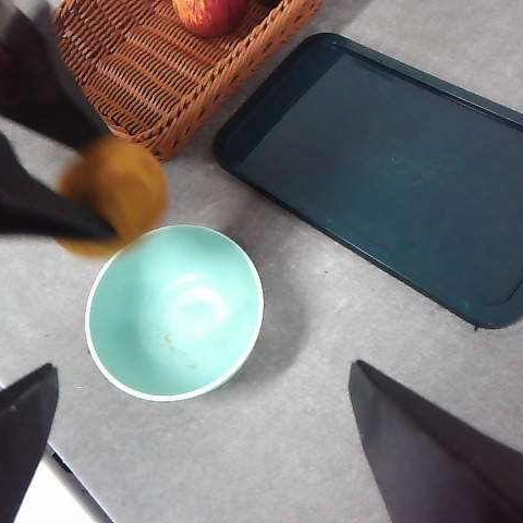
| TCP correction for the basket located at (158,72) | 1.7 inches to the left and 2.7 inches up |
| horizontal and vertical TCP correction for the flat dark teal tray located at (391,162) | 5.8 inches to the right and 0.1 inches up |
| the bowl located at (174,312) left or right of hand | left |
| forward gap from the fingertips along the gripper's pointing direction to the basket | 15.7 inches |
| fingertip plane to the bowl | 9.2 inches |
